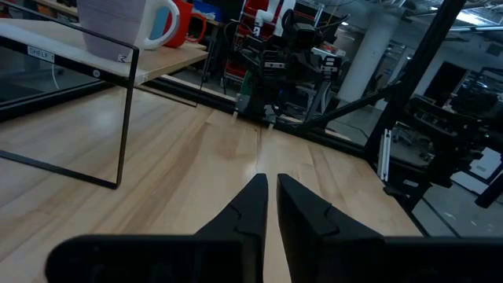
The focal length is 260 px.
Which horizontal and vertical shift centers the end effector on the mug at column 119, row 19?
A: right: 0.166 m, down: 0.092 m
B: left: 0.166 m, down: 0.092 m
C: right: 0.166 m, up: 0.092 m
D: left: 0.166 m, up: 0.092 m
D
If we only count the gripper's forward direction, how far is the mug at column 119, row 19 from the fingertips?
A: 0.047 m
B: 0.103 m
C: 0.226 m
C
